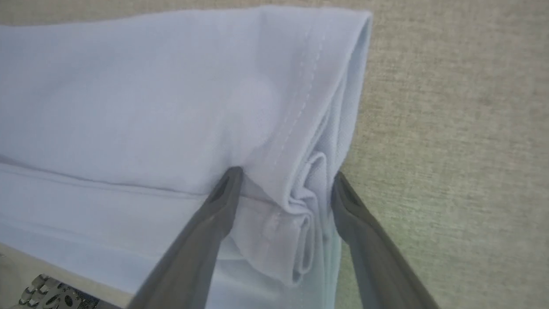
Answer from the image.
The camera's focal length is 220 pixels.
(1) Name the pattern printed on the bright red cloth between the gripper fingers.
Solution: The cloth is plain white, not red.
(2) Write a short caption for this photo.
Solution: Two dark gripper fingers straddle the bunched edge of a folded white cloth on a beige woven surface.
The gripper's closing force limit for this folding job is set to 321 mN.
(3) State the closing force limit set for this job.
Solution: The closing force limit is 321 mN.
(4) Tell me the distance from the viewpoint to the hem at (302, 98). Use a full sentence.
Solution: The camera's distance to the hem at (302, 98) comes out to 8.4 centimetres.
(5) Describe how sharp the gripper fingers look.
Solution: Blurry and out of focus.
